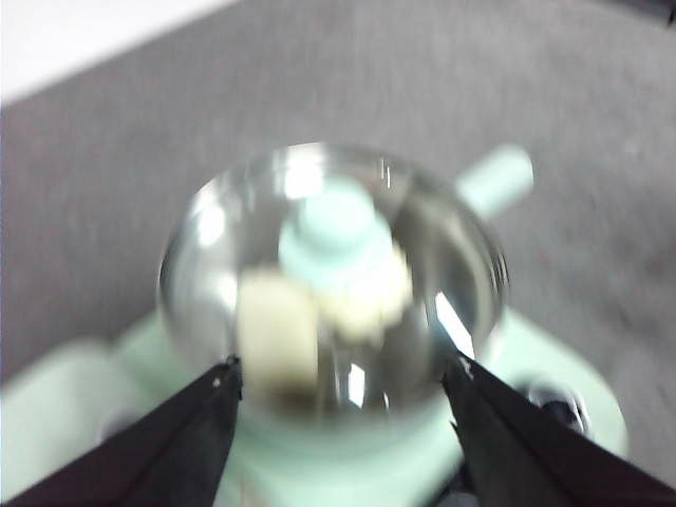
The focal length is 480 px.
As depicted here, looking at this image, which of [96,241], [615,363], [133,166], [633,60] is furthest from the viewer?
[633,60]

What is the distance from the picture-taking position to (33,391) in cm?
23.9

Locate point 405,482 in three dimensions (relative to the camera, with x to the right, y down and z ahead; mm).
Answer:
(31, 119, 251)

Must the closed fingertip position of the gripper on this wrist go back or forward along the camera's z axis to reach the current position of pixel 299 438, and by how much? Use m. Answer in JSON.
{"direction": "forward", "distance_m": 0.066}

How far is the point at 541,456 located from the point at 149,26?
0.662 m

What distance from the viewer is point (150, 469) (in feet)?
0.251

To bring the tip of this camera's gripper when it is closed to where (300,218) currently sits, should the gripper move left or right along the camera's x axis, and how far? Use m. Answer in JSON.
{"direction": "left", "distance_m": 0.019}

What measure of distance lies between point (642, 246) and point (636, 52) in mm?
316

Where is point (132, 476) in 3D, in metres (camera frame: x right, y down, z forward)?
(-0.032, 0.034, 0.073)

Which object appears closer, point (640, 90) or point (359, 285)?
point (359, 285)

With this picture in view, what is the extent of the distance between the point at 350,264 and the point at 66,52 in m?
0.512

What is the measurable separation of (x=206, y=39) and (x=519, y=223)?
429 millimetres

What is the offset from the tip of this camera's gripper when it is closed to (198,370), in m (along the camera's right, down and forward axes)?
(-0.063, 0.019, 0.078)

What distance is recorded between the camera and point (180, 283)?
0.223 m

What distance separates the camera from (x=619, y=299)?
386 millimetres

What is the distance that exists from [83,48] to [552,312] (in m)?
0.563

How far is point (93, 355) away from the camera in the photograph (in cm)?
25.3

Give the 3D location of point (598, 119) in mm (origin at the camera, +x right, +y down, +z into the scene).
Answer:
(269, -144, 515)

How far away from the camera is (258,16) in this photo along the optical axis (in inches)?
24.45

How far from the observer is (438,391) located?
200mm

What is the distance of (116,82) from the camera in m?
0.531

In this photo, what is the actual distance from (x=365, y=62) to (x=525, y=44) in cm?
20.4

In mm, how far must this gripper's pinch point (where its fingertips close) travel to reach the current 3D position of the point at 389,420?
83

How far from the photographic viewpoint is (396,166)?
0.268 m

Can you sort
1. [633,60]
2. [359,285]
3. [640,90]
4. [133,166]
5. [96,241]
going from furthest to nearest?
[633,60] > [640,90] > [133,166] > [96,241] > [359,285]

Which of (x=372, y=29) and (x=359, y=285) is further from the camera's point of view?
(x=372, y=29)

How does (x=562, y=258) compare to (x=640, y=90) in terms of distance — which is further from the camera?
(x=640, y=90)
